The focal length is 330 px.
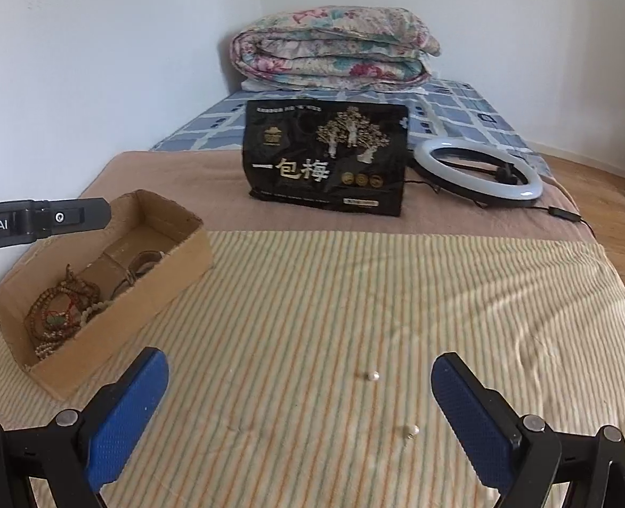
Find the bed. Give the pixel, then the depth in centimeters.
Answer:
(167, 174), 58.7 centimeters

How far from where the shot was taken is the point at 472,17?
1.122 m

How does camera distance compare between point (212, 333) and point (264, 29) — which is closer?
point (212, 333)

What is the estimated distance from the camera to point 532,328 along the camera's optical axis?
289mm

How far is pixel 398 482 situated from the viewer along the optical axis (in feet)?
0.647

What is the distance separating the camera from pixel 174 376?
27.3cm

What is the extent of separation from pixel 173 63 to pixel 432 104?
81.8cm

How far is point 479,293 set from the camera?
329 mm

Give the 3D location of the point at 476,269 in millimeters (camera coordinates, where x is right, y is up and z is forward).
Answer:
(196, -18, 358)

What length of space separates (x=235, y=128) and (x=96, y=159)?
367 millimetres

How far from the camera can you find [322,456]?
21.8cm

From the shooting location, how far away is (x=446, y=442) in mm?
218

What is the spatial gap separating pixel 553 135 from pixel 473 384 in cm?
196.7

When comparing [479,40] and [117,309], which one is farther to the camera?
[479,40]

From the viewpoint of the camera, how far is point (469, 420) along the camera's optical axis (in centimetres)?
7.8

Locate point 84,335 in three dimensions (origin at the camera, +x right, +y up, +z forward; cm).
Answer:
(-20.6, -7.4, 24.0)

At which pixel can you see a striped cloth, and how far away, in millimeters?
(347, 302), 335 millimeters

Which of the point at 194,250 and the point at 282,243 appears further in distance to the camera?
the point at 282,243

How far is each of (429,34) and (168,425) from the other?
4.104 feet
